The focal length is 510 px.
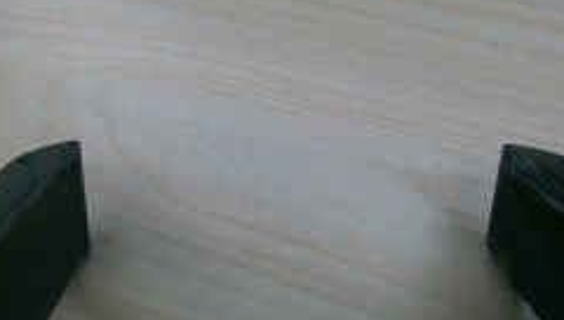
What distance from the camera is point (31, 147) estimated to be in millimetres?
108

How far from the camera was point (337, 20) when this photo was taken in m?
0.13

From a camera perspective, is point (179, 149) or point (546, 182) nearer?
point (546, 182)

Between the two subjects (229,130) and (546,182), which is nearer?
(546,182)

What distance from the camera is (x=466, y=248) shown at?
0.10m

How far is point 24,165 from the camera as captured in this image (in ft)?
0.24

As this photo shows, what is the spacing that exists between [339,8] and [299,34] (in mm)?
14

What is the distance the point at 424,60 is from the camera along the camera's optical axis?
126mm

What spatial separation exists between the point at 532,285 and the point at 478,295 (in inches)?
0.79

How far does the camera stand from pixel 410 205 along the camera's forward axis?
109mm

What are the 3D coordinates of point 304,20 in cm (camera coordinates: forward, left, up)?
(12.9, -0.5, 3.6)

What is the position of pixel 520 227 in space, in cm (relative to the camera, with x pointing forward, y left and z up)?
(8.4, -3.7, -1.0)

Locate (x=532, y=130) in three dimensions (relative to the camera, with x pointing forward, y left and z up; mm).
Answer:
(119, -56, 7)

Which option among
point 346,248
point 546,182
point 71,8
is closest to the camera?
point 546,182

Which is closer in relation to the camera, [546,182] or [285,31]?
[546,182]

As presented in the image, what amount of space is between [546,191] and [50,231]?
72 millimetres

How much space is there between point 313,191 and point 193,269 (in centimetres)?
2.9

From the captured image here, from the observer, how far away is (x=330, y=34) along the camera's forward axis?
12.7cm

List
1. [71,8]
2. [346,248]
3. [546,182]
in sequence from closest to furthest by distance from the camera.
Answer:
[546,182], [346,248], [71,8]

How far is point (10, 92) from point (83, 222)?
0.05m

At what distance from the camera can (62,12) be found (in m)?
0.12

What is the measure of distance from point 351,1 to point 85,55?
0.07m

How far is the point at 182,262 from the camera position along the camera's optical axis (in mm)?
100
